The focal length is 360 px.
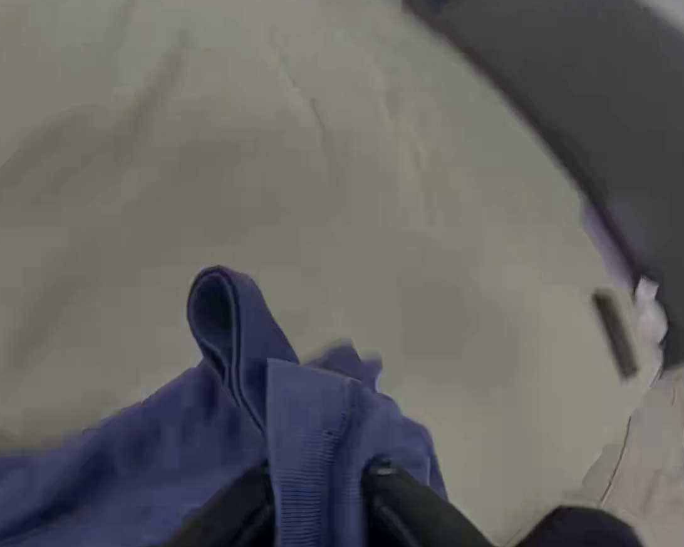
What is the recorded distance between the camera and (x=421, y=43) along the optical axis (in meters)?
0.750

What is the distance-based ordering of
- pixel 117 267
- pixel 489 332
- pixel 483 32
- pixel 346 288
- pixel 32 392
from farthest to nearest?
1. pixel 483 32
2. pixel 489 332
3. pixel 346 288
4. pixel 117 267
5. pixel 32 392

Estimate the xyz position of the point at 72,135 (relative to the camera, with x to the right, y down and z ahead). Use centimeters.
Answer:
(-23.4, -12.5, 23.9)

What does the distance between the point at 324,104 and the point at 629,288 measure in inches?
25.74

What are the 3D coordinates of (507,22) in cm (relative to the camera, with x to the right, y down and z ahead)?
(46.7, -70.0, 77.1)

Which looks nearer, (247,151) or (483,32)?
(247,151)

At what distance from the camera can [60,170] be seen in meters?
0.219

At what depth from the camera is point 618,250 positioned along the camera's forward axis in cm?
62.7

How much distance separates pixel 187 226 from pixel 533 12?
101.5 cm

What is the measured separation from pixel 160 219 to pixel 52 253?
0.276ft

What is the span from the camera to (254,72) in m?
0.390

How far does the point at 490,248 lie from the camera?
1.288 feet

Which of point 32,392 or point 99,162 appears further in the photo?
point 99,162

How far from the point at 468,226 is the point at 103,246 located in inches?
14.31

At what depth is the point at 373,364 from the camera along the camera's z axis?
252mm

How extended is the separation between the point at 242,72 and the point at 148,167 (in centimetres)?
20.2

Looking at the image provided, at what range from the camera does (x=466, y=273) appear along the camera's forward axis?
35.0cm

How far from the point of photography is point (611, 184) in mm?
644

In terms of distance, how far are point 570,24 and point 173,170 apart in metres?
0.953

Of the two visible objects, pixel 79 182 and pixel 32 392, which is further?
pixel 79 182

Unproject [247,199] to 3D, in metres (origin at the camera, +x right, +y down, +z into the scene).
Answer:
(-0.077, -0.061, 0.282)

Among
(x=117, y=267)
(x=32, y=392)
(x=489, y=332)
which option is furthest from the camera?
(x=489, y=332)

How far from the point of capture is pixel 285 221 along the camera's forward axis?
286mm
